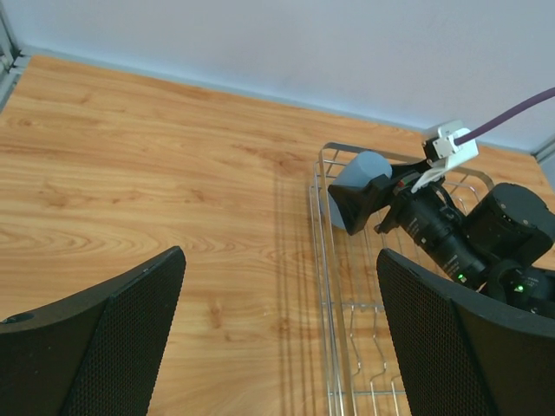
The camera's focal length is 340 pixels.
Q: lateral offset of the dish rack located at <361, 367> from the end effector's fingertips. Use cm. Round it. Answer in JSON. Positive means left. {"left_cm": -10}
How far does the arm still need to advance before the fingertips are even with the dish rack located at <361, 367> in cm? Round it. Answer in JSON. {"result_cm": 5}
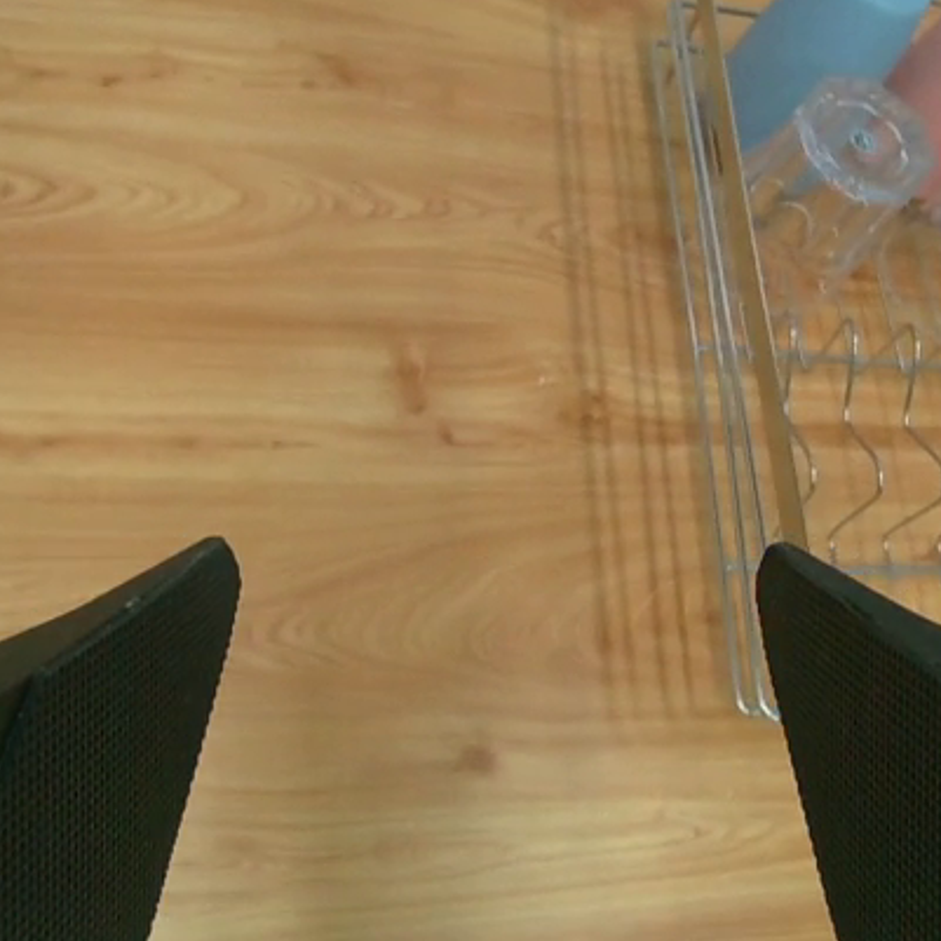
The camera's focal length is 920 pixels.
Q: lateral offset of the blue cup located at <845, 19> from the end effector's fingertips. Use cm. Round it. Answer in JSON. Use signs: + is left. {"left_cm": -15}
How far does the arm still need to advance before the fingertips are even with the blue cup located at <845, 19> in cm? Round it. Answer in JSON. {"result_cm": 33}
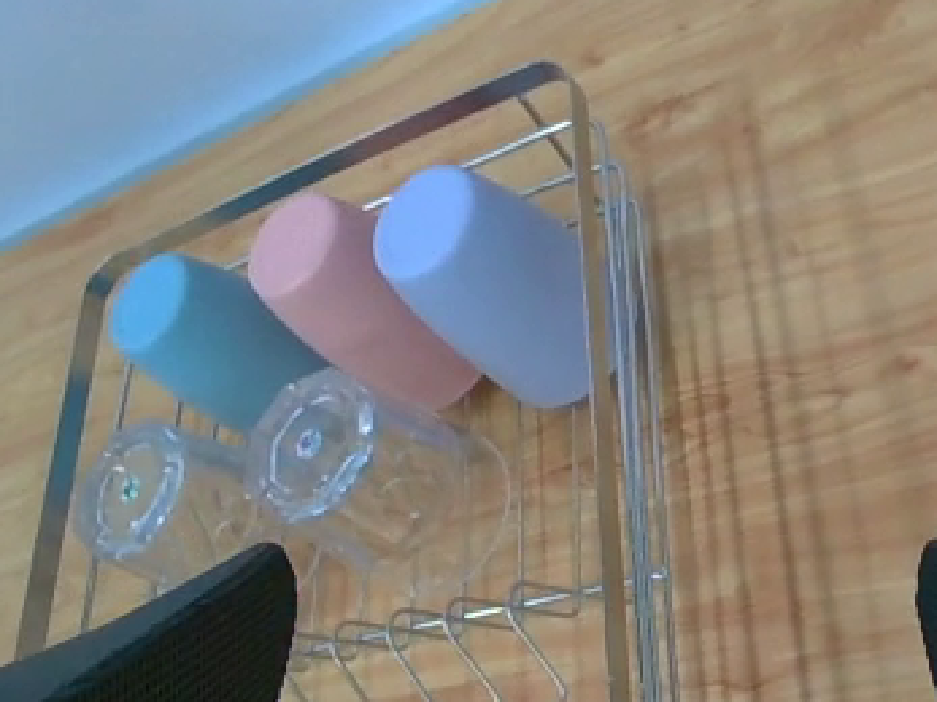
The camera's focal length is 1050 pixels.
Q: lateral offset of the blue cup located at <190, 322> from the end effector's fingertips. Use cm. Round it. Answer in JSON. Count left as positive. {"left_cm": 19}
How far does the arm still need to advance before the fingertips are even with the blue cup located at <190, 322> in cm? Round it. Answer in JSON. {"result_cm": 26}
